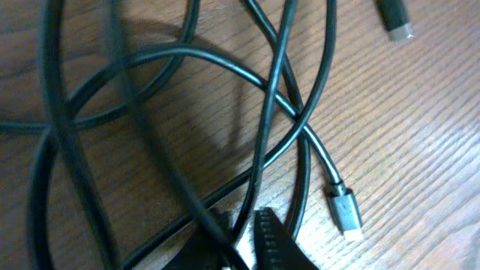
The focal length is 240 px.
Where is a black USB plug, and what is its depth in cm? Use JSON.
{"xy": [340, 197], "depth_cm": 11.8}
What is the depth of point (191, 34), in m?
0.105
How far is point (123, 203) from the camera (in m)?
0.099
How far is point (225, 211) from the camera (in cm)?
10.9
